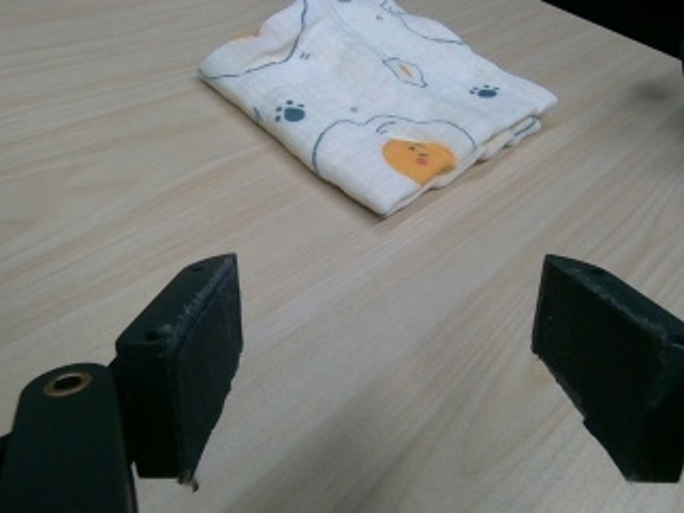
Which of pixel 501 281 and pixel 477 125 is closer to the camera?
pixel 501 281

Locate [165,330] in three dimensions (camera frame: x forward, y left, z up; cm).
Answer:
(6.9, 2.6, -1.1)

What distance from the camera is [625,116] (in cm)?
29.2

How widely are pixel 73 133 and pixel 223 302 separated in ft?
0.58

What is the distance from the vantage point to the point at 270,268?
0.575 feet

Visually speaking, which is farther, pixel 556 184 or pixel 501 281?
pixel 556 184

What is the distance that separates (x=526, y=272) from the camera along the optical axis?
190 mm

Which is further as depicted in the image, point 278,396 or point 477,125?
point 477,125

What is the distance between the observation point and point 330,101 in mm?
234

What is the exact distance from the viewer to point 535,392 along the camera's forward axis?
153 mm

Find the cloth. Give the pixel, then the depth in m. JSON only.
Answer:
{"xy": [377, 97], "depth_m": 0.241}

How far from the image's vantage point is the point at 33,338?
14.5cm

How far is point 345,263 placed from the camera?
18.1 cm

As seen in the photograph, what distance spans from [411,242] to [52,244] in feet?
0.45

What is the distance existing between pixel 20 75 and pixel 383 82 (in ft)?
0.62

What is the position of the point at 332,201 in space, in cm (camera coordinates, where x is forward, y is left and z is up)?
(20.4, 0.4, 2.4)

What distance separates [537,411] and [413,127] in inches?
5.57

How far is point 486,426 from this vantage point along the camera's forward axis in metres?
0.14
